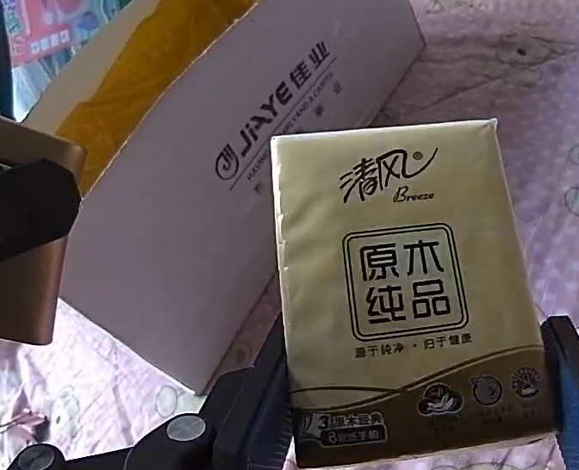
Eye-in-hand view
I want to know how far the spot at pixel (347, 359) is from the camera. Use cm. About 10.0 cm
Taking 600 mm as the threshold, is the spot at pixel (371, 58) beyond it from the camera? Nope
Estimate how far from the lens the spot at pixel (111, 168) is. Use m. About 0.228 m
